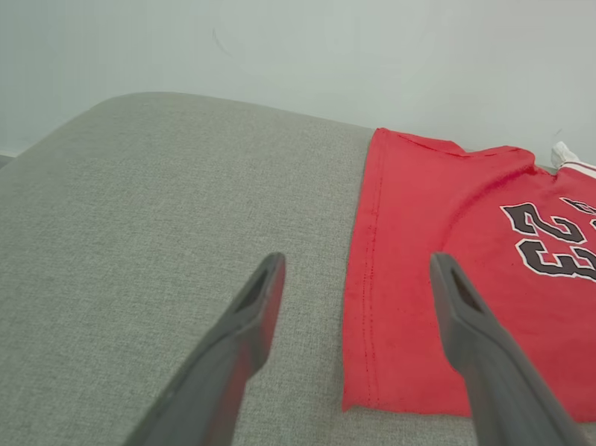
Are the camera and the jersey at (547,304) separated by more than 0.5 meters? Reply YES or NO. NO
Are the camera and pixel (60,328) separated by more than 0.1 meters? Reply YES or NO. YES
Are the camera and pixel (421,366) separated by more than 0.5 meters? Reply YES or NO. NO
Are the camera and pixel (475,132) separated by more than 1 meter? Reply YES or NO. NO
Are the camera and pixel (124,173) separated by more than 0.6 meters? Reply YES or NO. NO
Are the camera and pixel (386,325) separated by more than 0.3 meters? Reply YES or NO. NO
